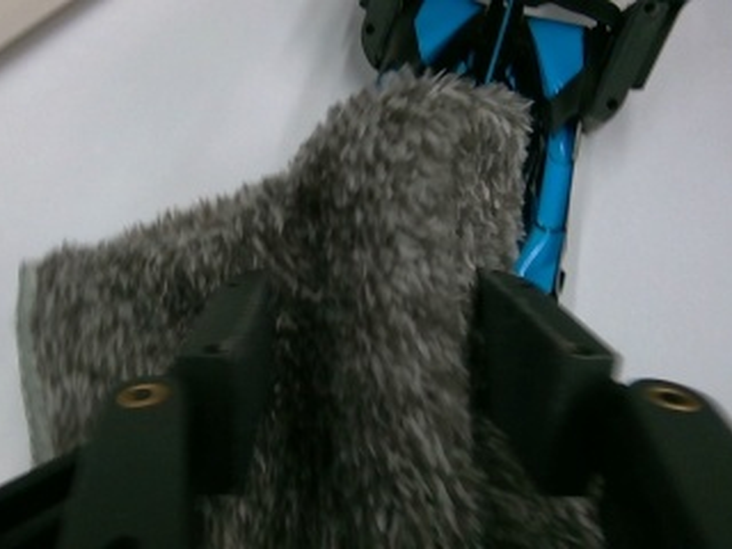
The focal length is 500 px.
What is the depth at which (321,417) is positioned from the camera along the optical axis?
93 mm

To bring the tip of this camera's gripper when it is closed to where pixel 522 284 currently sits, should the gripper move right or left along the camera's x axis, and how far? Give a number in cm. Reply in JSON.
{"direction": "right", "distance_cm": 2.8}

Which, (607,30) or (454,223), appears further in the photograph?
(607,30)

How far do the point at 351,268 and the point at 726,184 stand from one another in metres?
0.15

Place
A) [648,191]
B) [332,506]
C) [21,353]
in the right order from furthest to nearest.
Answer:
[648,191] > [21,353] > [332,506]

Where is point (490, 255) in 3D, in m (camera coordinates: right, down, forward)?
(0.025, -0.004, 0.104)

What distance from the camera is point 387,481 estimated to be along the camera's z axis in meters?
0.08

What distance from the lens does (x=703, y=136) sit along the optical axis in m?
0.18

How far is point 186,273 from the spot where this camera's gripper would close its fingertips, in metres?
0.04

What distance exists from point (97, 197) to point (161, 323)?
0.225 feet

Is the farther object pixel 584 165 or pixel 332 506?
pixel 584 165

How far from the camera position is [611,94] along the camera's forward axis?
0.505ft

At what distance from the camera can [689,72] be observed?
0.20m

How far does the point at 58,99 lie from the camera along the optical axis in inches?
6.74

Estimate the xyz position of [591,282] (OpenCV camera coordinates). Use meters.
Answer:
(0.067, 0.002, 0.154)

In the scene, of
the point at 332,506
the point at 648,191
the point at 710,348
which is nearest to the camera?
the point at 332,506

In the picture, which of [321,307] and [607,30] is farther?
[607,30]

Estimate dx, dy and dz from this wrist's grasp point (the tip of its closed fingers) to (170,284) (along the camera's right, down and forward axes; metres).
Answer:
(-0.048, -0.005, 0.001)

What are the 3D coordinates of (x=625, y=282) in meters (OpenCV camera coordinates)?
(0.078, 0.002, 0.155)

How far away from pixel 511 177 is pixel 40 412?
0.383 feet

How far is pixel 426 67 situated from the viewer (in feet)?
0.51

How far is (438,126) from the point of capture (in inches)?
3.97

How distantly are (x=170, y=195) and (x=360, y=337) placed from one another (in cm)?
9.8

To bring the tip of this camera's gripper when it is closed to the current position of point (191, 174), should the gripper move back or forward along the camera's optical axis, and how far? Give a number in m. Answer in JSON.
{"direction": "forward", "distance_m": 0.047}

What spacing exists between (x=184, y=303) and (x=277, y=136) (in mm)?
80

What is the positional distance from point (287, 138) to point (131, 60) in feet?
0.23

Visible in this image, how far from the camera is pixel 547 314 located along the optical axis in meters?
0.08
